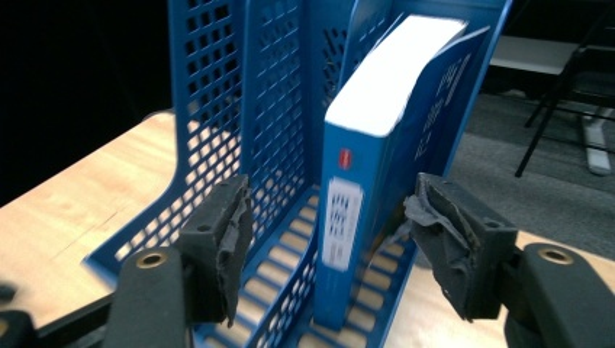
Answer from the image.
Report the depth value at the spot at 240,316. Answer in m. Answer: Roughly 0.323 m from the viewpoint.
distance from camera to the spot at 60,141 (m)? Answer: Its depth is about 1.231 m.
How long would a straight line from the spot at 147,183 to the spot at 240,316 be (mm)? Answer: Looks like 271 mm.
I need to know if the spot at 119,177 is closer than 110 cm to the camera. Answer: yes
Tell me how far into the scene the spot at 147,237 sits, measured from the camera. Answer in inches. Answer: Somewhere near 12.6 in.
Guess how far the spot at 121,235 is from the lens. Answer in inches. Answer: Around 11.5 in.
